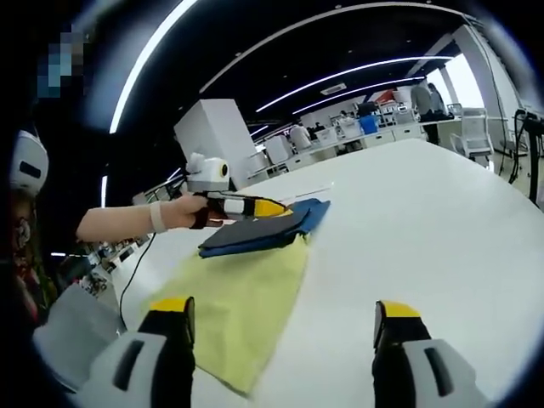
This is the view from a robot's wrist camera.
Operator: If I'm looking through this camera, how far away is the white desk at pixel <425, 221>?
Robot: It's roughly 19.3cm from the lens.
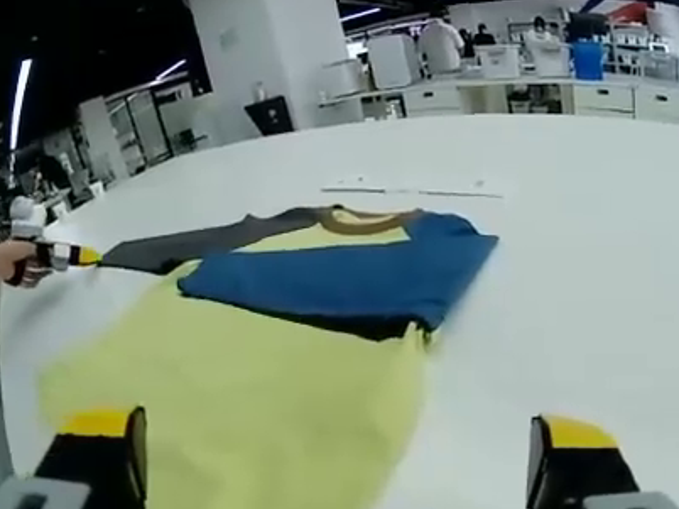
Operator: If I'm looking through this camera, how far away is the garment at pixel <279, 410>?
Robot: It's roughly 20.9cm from the lens.
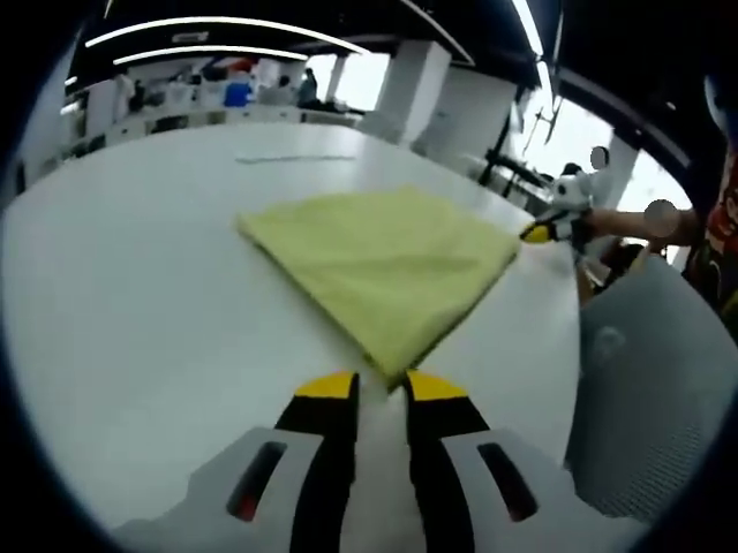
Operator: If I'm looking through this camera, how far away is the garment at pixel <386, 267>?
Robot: It's roughly 20.0cm from the lens.
